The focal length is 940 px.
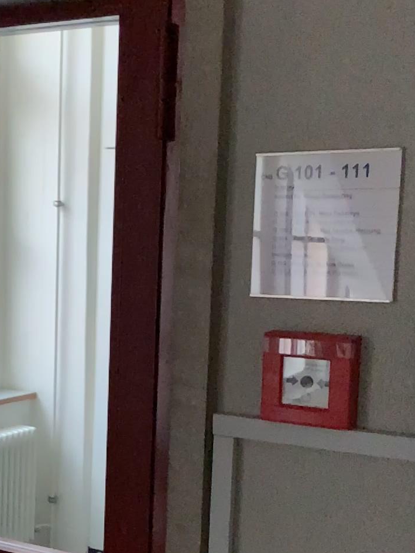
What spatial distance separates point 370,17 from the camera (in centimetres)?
135

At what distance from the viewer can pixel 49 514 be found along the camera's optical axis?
4745 millimetres

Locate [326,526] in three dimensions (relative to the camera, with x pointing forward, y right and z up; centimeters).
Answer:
(139, 18, -37)

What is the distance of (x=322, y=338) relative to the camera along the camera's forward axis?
1.37m

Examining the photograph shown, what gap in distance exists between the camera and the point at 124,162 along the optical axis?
1.57 metres

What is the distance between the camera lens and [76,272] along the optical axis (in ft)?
15.6

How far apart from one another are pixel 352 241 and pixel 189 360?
0.30 metres

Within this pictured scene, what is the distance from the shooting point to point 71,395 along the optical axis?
188 inches

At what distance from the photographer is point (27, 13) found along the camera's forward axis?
163 centimetres

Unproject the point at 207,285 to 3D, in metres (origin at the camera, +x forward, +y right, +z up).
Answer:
(1.43, 0.00, -0.01)

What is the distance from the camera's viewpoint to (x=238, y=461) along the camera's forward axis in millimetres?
1461

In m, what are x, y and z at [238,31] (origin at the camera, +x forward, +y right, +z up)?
(1.45, 0.04, 0.36)

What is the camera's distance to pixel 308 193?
4.58ft
